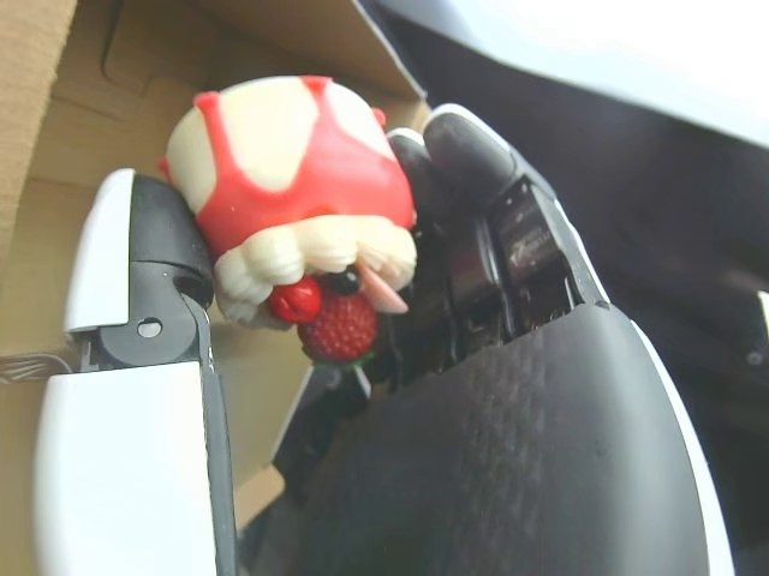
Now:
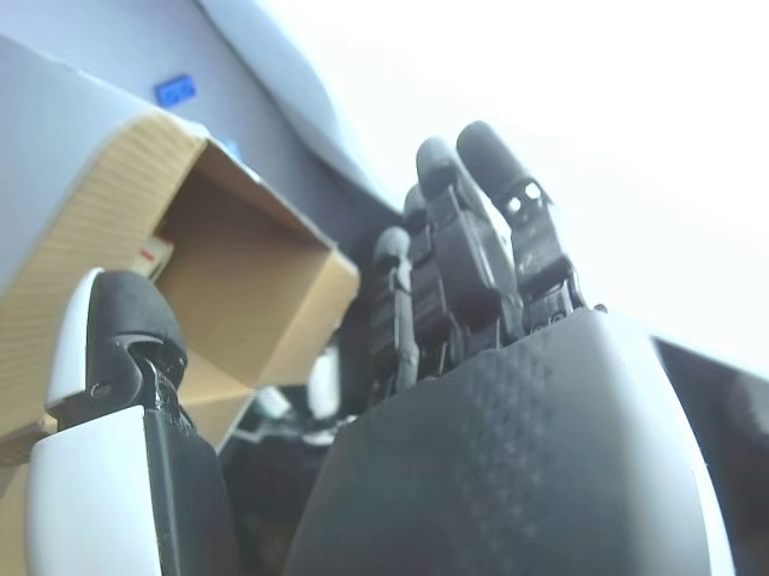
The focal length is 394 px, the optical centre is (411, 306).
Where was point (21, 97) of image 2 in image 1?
out of view
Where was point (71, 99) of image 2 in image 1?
out of view
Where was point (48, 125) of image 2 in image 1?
out of view
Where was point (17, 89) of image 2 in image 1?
out of view
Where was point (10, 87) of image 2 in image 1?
out of view
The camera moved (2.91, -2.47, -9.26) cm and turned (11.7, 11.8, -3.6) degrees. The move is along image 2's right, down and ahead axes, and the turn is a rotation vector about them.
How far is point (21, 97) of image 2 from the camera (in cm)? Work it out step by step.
Match in image 1: out of view, so can't triangulate
Depth by eye ≈ 18.5 cm
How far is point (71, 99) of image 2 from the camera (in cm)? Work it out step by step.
Match in image 1: out of view, so can't triangulate
Depth by eye ≈ 18.0 cm
